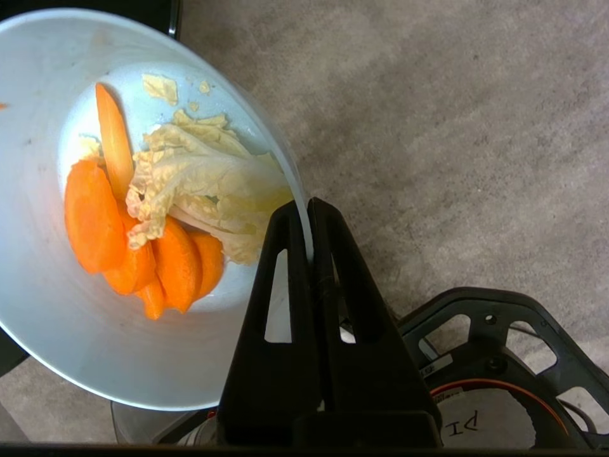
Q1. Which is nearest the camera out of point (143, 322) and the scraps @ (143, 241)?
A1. The scraps @ (143, 241).

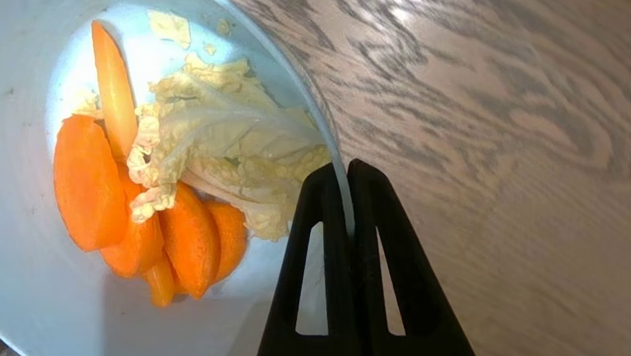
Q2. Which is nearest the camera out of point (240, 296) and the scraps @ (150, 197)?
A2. The scraps @ (150, 197).

